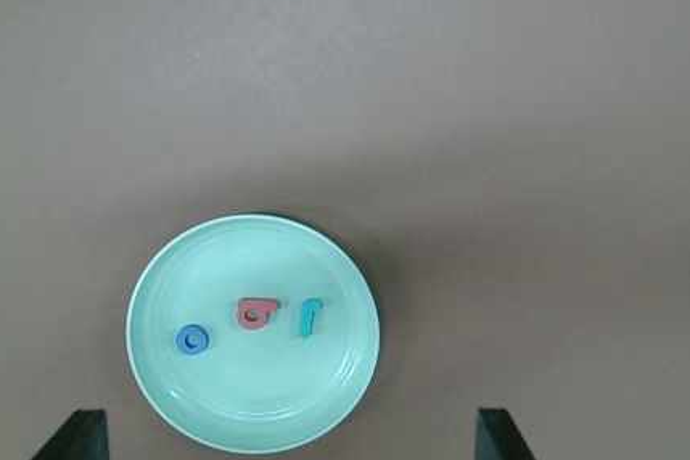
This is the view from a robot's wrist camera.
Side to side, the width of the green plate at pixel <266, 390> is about 199 mm.
